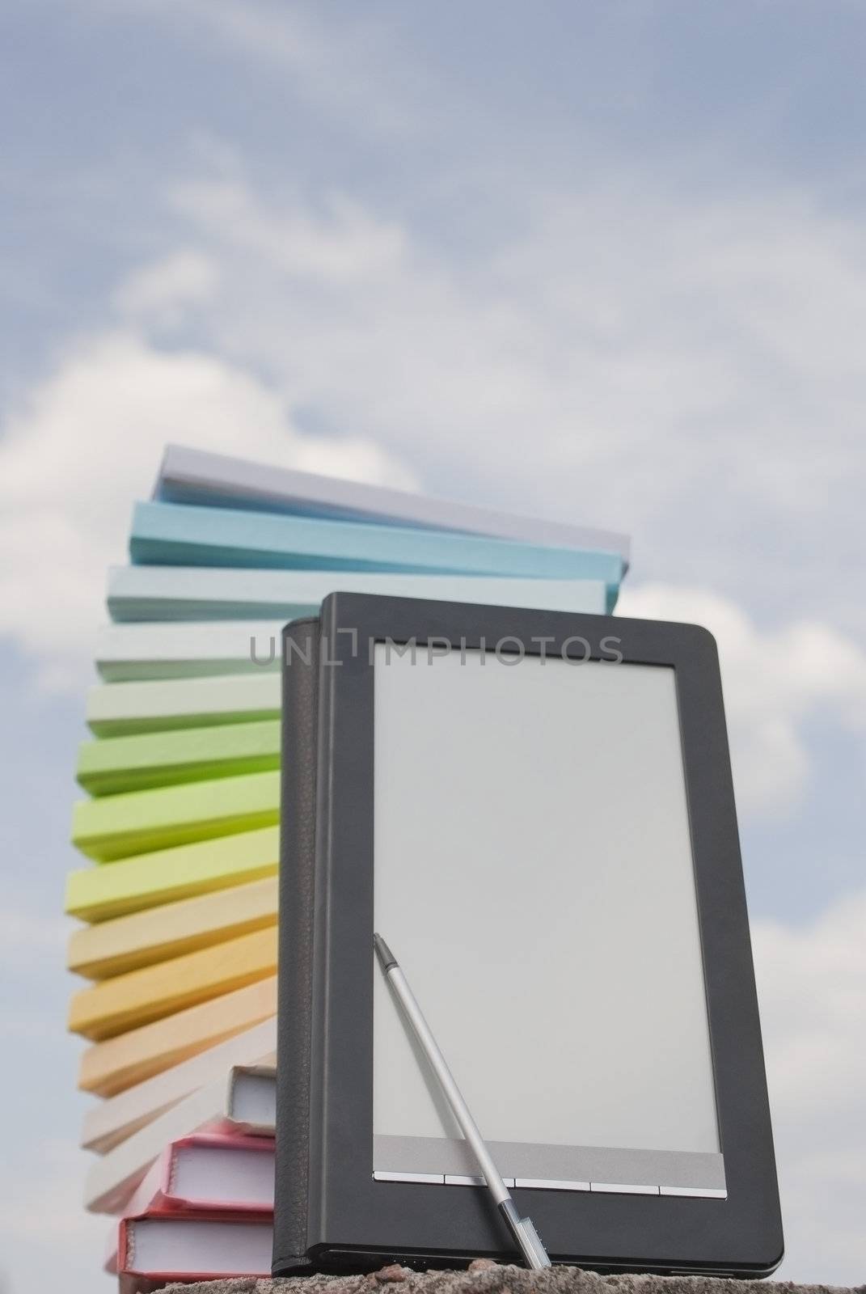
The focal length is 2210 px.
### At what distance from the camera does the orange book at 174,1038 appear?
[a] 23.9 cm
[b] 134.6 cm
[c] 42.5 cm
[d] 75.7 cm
[d] 75.7 cm

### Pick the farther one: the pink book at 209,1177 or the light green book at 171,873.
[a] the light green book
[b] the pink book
[a] the light green book

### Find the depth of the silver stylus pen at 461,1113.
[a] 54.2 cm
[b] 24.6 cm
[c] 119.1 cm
[a] 54.2 cm

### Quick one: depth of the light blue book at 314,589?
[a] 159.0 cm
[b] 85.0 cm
[b] 85.0 cm

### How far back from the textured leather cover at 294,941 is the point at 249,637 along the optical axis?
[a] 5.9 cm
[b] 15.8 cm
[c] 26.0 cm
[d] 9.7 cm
[c] 26.0 cm

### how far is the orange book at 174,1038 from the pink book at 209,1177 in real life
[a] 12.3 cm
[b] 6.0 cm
[a] 12.3 cm

